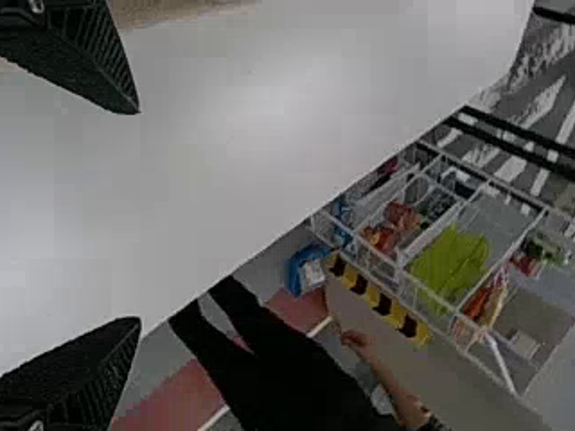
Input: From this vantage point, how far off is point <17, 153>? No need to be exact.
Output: 33cm
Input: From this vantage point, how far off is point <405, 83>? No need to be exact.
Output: 64cm
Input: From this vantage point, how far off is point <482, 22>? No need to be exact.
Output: 69cm
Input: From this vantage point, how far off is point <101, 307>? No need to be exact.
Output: 47cm
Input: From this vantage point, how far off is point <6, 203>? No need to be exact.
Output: 34cm
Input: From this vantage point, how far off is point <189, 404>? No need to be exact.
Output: 249cm
